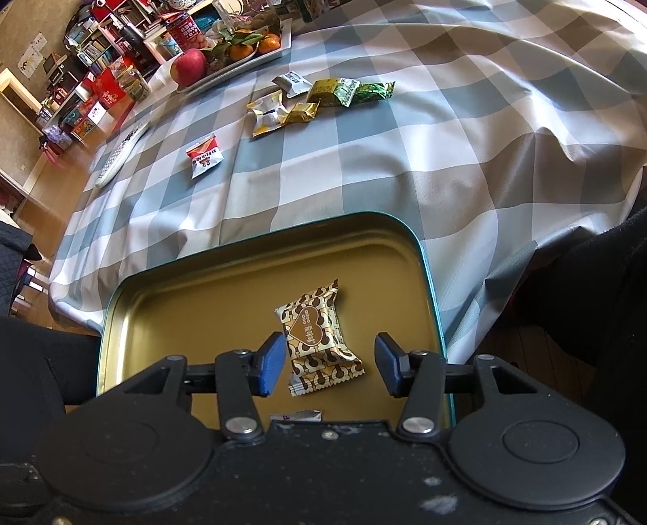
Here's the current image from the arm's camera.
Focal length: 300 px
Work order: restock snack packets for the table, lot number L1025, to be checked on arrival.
**Report the depth value at point <294, 34>. (in cm) Digits only.**
47.7

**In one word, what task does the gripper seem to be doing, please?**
Sorting

**How much farther into the scene does point <356, 10> lie than point <530, 185>? (in cm) Digits only.**
20.3

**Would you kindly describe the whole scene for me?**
A black gripper with blue-tipped fingers is held over a gold-coloured tray with a brown and cream patterned packet on it. The tray is by a table with a checked cloth, where several small shiny packets and some fruit can be seen. Behind the table is a cluttered room with shelves and a wooden floor.

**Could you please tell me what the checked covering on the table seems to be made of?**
It seems to be made of fabric.

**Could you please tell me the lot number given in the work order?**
The lot number is L1025.

**Can you tell me whether the red packet at pixel <204, 156> or the brown patterned packet at pixel <320, 339> is closer to the camera?**
brown patterned packet

